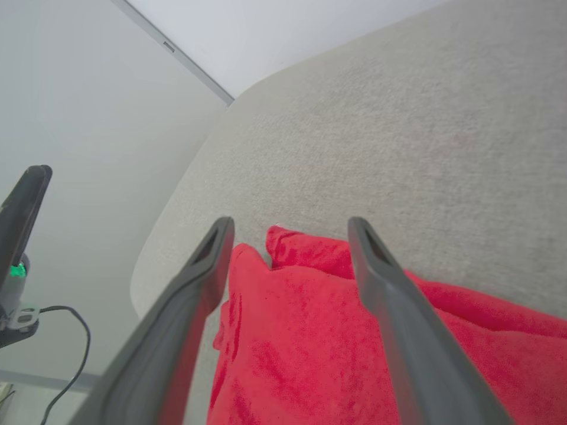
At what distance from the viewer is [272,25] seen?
2.153 ft

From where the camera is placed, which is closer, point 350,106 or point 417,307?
point 417,307

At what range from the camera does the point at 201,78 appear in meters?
0.942

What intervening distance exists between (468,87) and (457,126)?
1.49 inches

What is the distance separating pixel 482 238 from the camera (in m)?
0.152

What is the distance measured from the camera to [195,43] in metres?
0.844

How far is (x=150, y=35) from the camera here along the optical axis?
2.770 feet

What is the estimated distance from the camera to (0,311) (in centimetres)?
17.4

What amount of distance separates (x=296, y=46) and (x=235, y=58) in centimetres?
22.0

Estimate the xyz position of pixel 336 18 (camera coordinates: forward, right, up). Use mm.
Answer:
(565, 106, 391)

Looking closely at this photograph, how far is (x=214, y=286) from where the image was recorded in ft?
0.276

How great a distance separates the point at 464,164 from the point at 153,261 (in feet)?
1.510

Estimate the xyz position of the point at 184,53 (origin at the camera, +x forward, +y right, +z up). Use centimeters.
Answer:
(91.3, -31.7, 51.1)

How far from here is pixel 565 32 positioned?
17.3 centimetres

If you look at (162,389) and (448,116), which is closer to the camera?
(162,389)

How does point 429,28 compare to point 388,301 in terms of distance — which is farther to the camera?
point 429,28

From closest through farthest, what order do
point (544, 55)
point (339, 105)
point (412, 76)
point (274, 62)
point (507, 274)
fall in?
point (507, 274), point (544, 55), point (412, 76), point (339, 105), point (274, 62)

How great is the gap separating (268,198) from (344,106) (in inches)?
5.00

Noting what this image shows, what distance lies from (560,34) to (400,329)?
23.9 cm

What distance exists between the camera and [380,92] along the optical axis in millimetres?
270

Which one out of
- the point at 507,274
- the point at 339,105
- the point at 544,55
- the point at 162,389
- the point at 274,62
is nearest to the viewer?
the point at 162,389

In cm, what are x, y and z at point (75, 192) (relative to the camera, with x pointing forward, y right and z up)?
(77.1, -56.2, 5.4)
